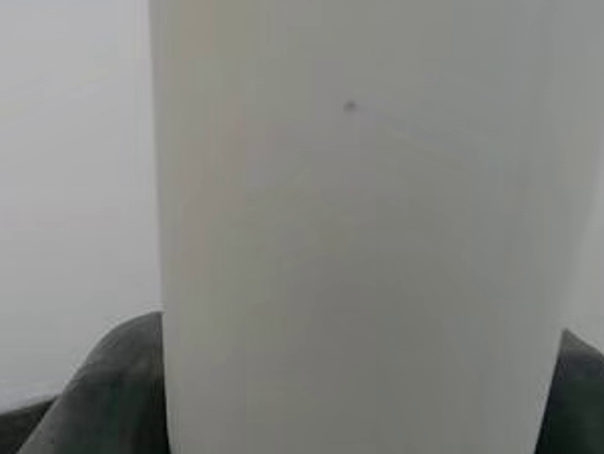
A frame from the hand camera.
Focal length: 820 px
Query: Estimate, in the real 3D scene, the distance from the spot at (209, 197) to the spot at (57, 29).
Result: Looks like 45.7 cm.
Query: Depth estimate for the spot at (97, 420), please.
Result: 6.4 cm from the camera.
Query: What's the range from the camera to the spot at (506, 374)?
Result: That's 6.0 cm.
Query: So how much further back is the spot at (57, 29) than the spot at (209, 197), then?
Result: My estimate is 42.0 cm.
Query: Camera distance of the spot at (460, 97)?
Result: It's about 5.5 cm away.
